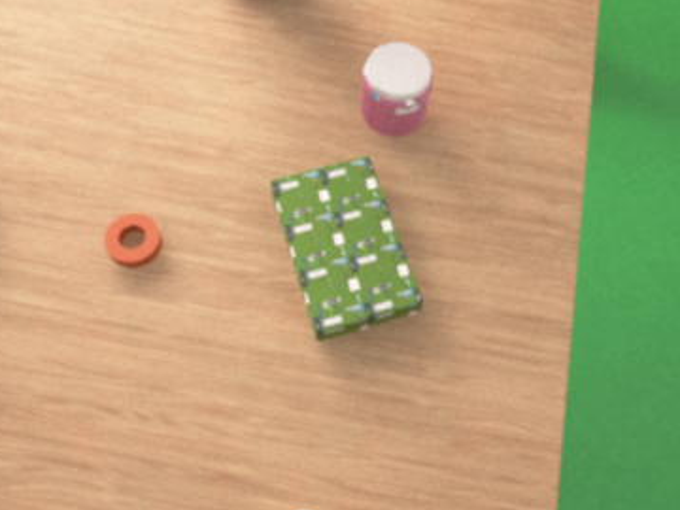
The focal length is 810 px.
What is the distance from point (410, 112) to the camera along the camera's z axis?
1.01 meters

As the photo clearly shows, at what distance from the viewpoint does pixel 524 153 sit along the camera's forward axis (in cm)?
105.9

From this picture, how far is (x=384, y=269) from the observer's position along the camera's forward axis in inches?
37.45

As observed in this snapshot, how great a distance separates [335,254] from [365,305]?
7.3 cm

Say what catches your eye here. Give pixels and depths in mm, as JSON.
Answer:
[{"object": "jar", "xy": [395, 89], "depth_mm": 981}]

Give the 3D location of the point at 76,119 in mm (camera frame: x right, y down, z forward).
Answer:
(-339, -175, 1069)

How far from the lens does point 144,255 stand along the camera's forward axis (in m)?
0.97

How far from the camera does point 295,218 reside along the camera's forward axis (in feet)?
3.20

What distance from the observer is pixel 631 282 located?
196.7 cm

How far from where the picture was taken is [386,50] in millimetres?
1004

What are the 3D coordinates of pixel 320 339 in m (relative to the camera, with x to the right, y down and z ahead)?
(-0.022, 0.097, 0.943)

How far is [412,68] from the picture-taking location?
0.99 meters
